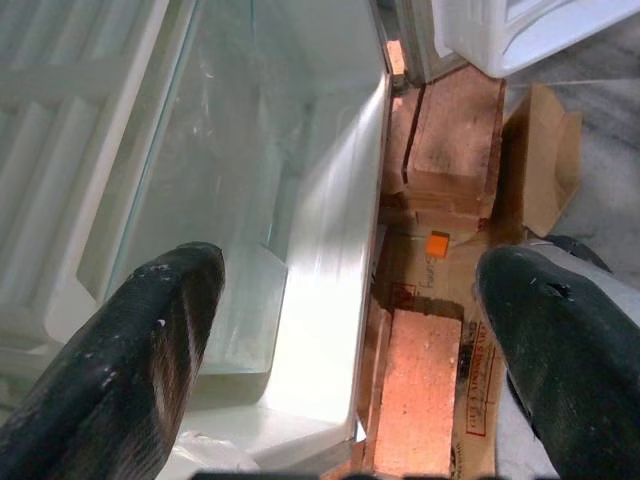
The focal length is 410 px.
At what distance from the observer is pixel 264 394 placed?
1.290 ft

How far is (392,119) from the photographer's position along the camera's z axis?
531 millimetres

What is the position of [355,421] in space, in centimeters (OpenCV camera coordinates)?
(3.2, 18.1, 40.1)

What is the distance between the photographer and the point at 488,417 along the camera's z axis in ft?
1.70

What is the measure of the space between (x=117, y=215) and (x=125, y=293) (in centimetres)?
18.2

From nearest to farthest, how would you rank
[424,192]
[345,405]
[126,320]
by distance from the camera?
[126,320] < [345,405] < [424,192]

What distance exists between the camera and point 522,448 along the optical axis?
1.752ft

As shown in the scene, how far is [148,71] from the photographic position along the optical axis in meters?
0.26

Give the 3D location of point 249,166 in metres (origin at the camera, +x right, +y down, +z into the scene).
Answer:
(-0.071, -0.071, 0.385)

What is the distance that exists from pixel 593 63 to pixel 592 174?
0.21 m

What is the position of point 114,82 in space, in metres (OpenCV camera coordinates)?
(-0.127, -0.096, 0.243)

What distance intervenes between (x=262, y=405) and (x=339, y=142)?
30.1 centimetres

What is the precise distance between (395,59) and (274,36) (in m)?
0.15

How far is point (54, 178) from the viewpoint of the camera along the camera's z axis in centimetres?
22.8

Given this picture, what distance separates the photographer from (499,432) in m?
0.55

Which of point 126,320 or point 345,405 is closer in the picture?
point 126,320

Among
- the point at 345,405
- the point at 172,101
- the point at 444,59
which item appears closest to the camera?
the point at 172,101

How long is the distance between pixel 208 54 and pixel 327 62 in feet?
0.66

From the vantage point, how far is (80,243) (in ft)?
0.70

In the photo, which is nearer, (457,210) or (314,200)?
(314,200)

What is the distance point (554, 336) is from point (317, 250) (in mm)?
373

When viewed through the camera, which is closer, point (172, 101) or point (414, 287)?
point (172, 101)

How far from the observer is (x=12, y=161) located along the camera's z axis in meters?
0.24
